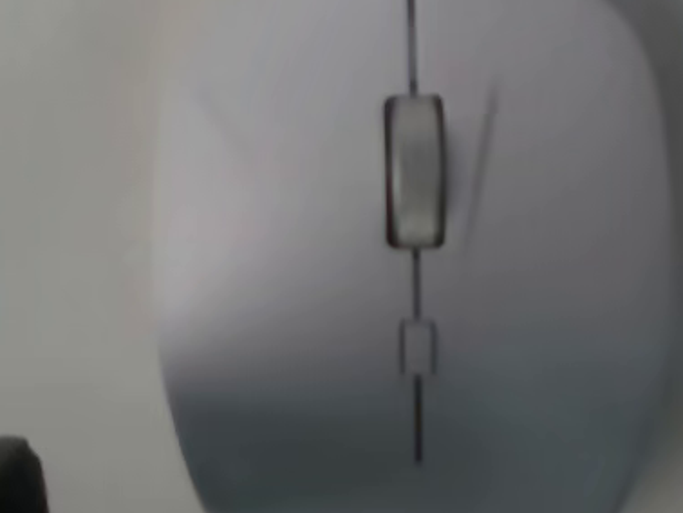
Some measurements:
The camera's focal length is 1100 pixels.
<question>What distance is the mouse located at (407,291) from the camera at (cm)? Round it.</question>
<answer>12</answer>
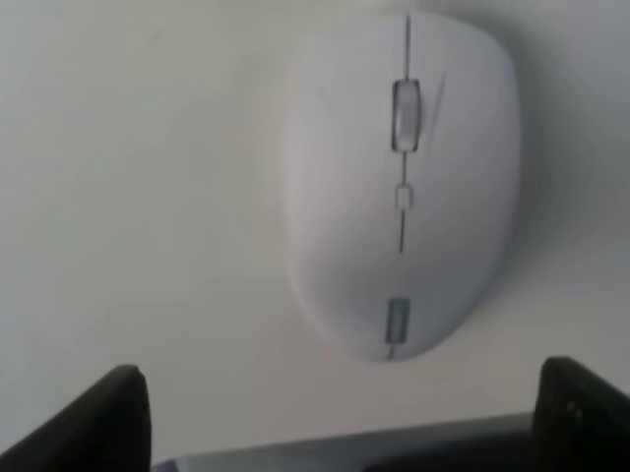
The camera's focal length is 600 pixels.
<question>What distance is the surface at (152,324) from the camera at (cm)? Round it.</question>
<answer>20</answer>
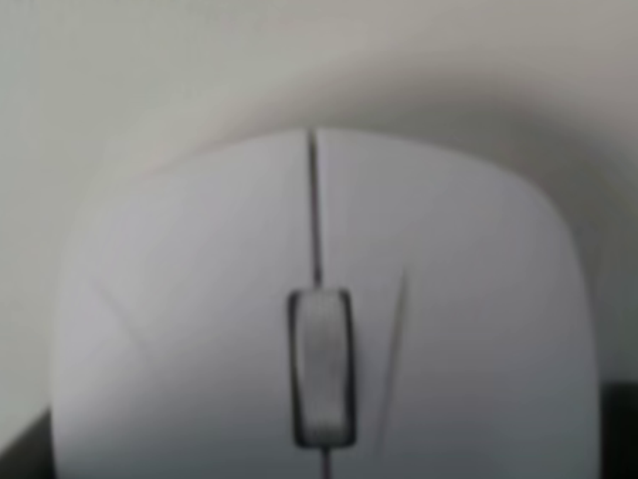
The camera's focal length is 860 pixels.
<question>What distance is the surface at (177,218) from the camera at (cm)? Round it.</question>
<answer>9</answer>
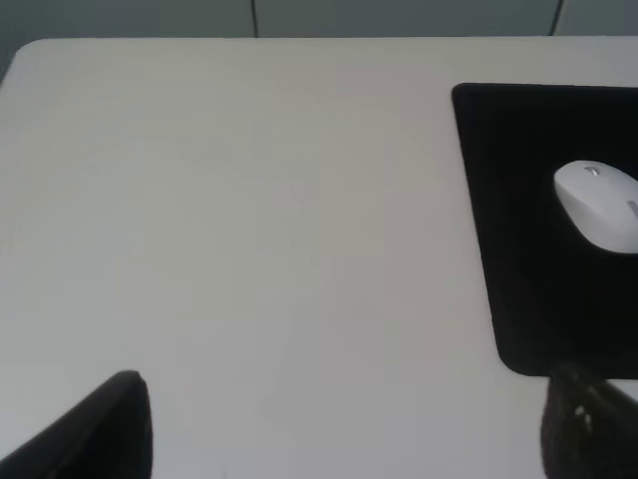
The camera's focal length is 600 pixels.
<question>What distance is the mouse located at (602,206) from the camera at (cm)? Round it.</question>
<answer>48</answer>
